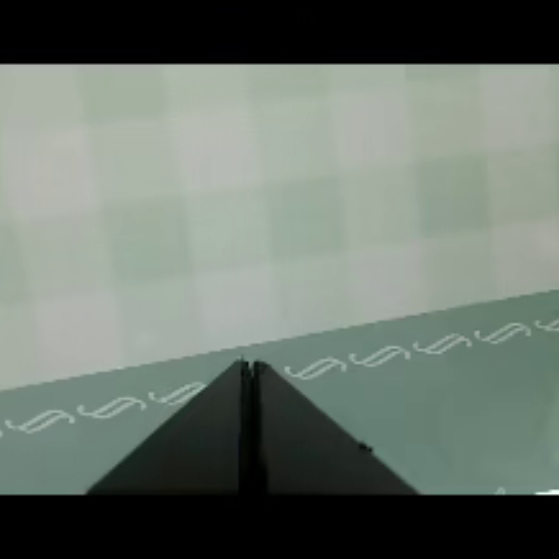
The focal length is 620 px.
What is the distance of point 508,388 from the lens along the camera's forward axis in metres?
0.340

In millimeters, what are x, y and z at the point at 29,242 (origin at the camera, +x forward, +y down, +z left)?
(292, -18, 119)

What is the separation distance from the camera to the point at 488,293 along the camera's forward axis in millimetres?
333

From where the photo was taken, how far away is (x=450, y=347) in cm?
33.2

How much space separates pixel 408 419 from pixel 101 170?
20.4 cm

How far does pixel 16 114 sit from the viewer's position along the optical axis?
0.284 metres

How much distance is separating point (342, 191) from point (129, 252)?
0.111m

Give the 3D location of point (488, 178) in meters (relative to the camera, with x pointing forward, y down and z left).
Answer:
(0.328, -0.053, -0.110)

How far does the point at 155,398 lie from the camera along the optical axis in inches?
12.17

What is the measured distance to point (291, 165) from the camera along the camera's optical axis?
31.0 centimetres

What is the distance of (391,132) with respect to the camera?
0.317m

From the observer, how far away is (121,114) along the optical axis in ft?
0.963

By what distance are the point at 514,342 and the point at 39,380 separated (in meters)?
0.249

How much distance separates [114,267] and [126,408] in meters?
0.071

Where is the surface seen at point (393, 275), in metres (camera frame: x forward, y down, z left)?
(0.324, -0.002, -0.060)

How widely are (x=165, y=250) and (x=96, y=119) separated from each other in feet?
0.229

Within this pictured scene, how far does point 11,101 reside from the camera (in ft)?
0.929
